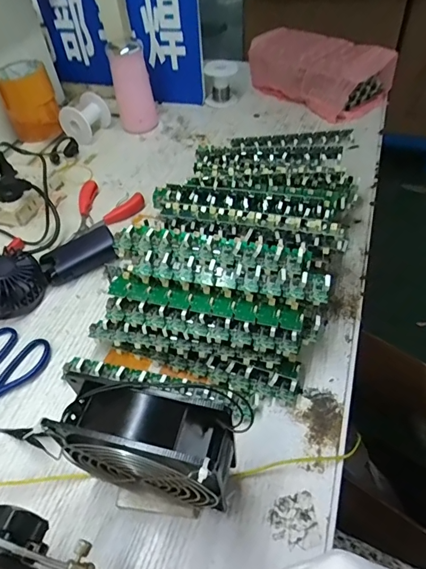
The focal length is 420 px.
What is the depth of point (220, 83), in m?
0.76
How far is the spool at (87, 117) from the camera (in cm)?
73.6
